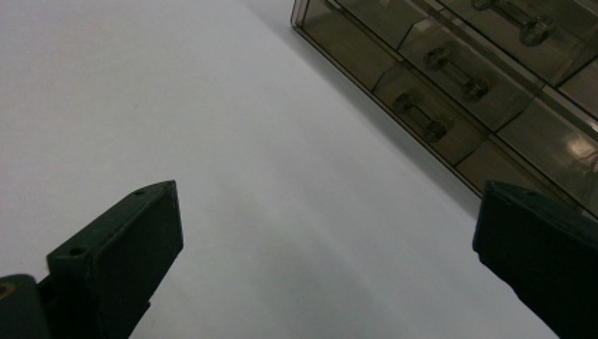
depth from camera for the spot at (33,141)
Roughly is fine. 0.14 m from the camera.
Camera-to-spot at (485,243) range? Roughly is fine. Roughly 0.08 m from the viewpoint.
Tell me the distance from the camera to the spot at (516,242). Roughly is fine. I'd estimate 0.07 m.
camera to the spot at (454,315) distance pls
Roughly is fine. I'd estimate 0.15 m.
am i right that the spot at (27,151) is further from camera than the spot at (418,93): no
